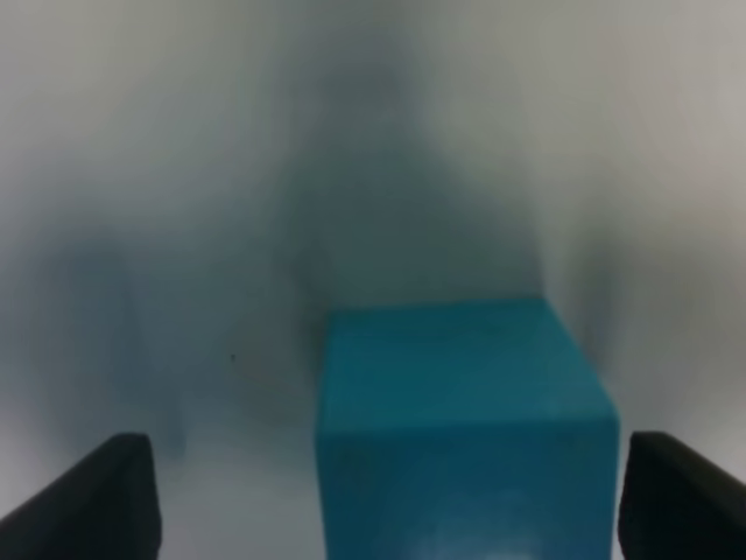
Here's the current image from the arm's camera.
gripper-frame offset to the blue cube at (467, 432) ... right 0.009 metres, up 0.019 metres and back 0.020 metres
